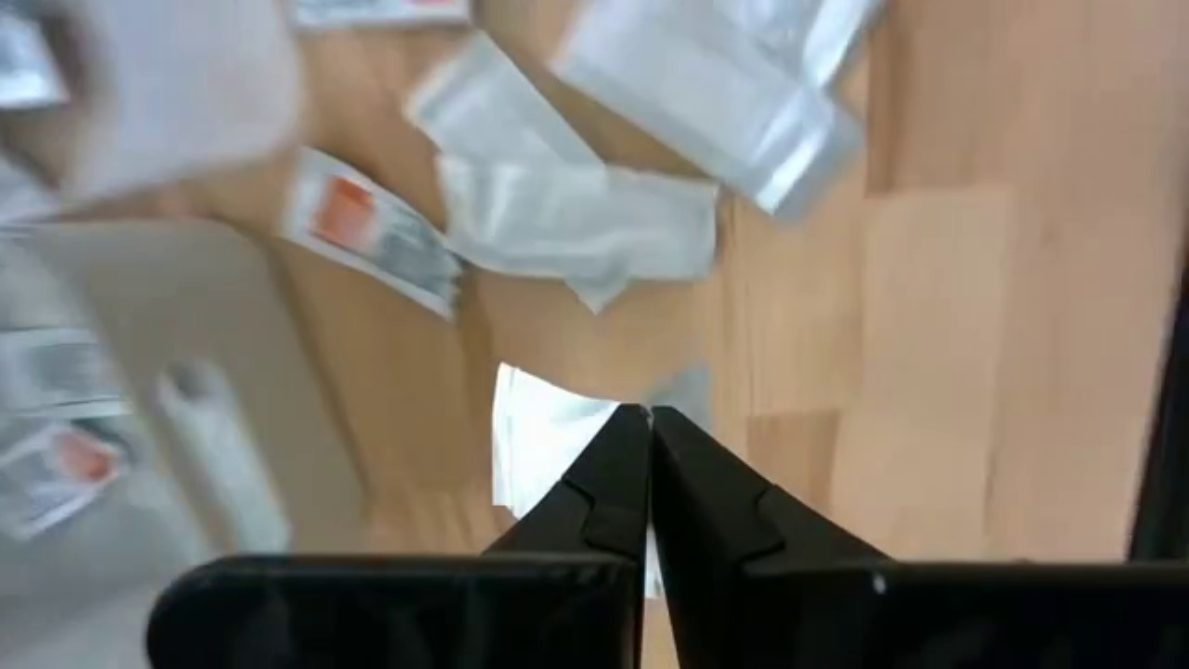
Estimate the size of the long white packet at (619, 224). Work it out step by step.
Actual span ≈ 7.9 cm
Endpoints: (450, 213), (713, 231)
Span in the image = √((713 - 450)² + (231 - 213)²) = 264 px
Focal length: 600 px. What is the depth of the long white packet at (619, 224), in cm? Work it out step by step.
Distance = focal length × actual span / span in the image = 600 × 7.9 / 264 = 18.0 cm
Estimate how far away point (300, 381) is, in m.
0.20
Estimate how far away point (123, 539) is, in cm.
22.2
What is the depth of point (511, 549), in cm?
6.0
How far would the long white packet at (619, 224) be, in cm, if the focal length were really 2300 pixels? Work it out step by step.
Distance = focal length × actual span / span in the image = 2300 × 7.9 / 264 = 68.8 cm
